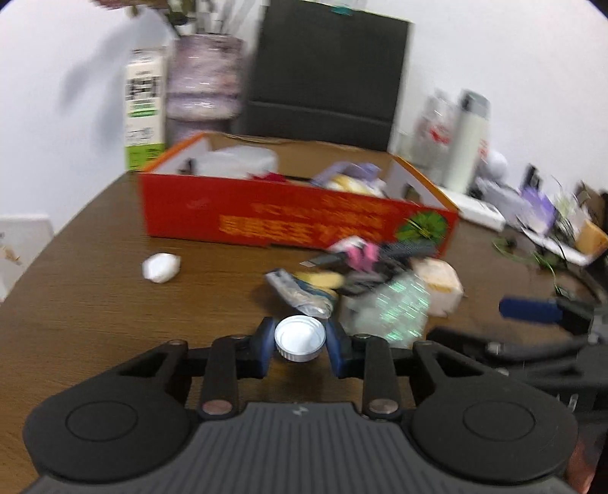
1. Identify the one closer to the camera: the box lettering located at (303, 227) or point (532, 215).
The box lettering located at (303, 227)
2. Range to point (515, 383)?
Approximately 56 mm
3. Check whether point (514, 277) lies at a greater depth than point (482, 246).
No
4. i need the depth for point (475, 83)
Approximately 502 mm
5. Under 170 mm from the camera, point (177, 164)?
No
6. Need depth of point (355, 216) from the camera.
Approximately 261 mm
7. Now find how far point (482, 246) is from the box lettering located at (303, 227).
Approximately 294 mm
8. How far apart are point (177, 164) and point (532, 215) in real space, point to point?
Approximately 691 mm
